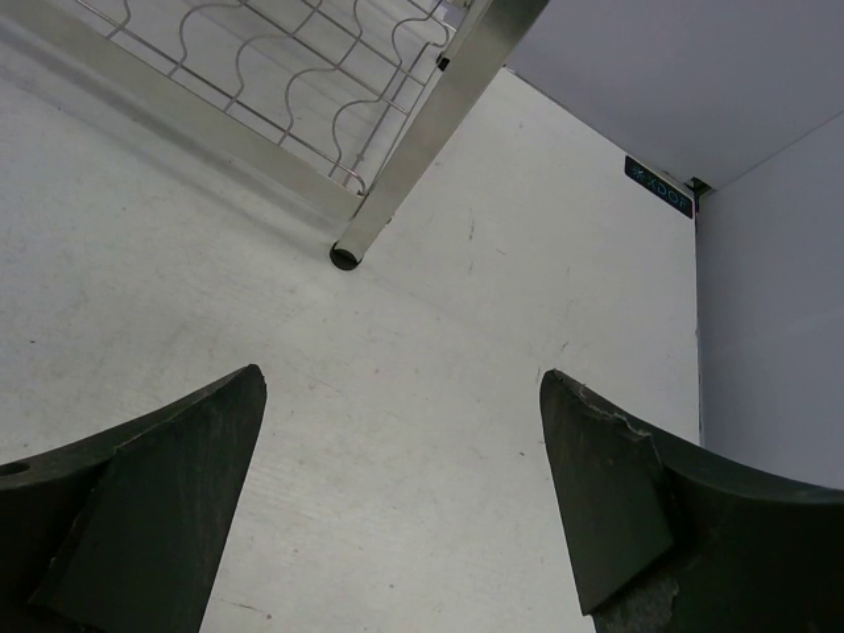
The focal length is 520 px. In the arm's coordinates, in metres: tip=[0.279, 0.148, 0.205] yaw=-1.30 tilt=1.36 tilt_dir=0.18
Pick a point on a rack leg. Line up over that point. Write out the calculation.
Rack leg: at (435, 119)
Going straight down, the gripper lands at: (277, 479)
Error right in the image ≈ 0.031 m
Error up in the image ≈ 0.160 m
Image right, in the arm's axes = (cos(yaw), sin(yaw)) = (cos(-1.30), sin(-1.30)) = (0.267, -0.964)
Image up, in the arm's axes = (-sin(yaw), cos(yaw)) = (0.964, 0.267)
Move = error right × image right + error up × image up = 0.031 × (0.267, -0.964) + 0.160 × (0.964, 0.267) = (0.163, 0.013) m
New position = tip + move = (0.279, 0.148) + (0.163, 0.013) = (0.442, 0.161) m
Distance to move = √(0.163² + 0.013²) = 0.164 m
Lined up to begin with (within 0.02 m)? 0.164 ≥ 0.02, so no
